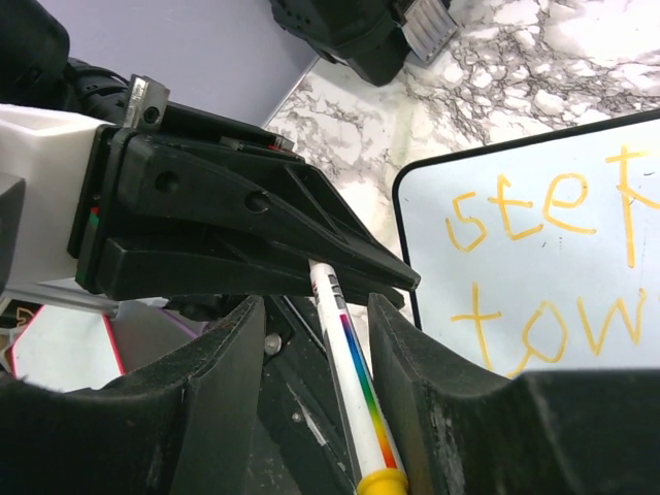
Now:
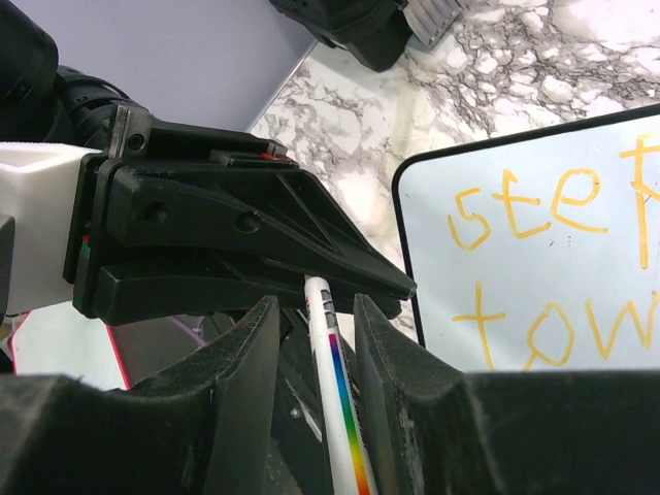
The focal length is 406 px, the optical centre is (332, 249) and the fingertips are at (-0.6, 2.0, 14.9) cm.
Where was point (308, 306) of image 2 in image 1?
[315, 290]
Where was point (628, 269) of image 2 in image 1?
[616, 268]
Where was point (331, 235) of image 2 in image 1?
[336, 225]
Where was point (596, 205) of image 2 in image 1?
[585, 208]
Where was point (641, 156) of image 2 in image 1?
[626, 161]
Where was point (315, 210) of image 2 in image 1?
[320, 203]
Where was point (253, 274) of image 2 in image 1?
[258, 258]
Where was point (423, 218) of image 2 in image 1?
[422, 221]
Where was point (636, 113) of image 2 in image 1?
[621, 121]
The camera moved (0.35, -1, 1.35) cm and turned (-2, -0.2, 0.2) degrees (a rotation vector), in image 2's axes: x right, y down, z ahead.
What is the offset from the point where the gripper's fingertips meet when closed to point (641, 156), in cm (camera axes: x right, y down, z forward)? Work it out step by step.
In image 1: (626, 161)
Lens distortion: small
Without the rotation = (626, 161) rotated by (2, 0.2, -0.2) degrees = (630, 145)
Parallax in x = 630 - 641 = -11 px
Pixels from centre = 630 - 332 = 298 px
Depth = (focal length × move right - pixels from centre × move ahead) / parallax = (406 × 0.35 - 298 × 1.35) / (-11) = (142.1 - 402.3) / (-11) = -260.2 / (-11) = 23.7 cm
Right of the camera ≈ 18.3 cm
Down from the camera ≈ -5.5 cm
Offset = (right, down, depth) - fingertips = (18.3, -5.5, 23.7) - (-0.6, 2.0, 14.9) = (18.9, -7.5, 8.8) cm
If I closed now, would that point be between the fingertips? no
